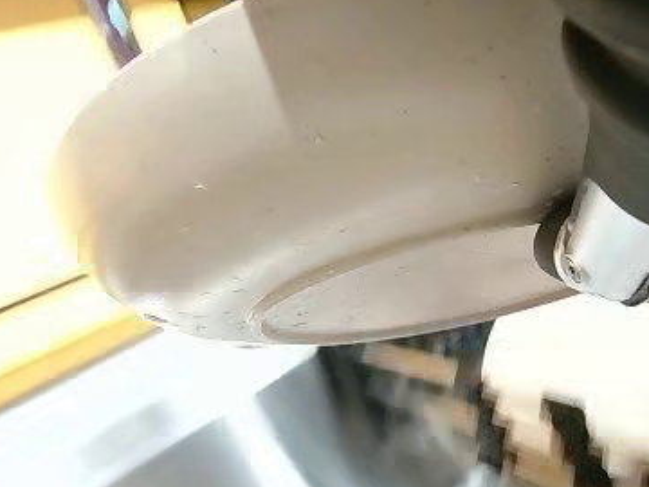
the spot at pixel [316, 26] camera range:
9 cm
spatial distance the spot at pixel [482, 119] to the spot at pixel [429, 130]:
1 cm
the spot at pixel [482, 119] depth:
9 cm
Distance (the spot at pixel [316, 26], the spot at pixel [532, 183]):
5 cm
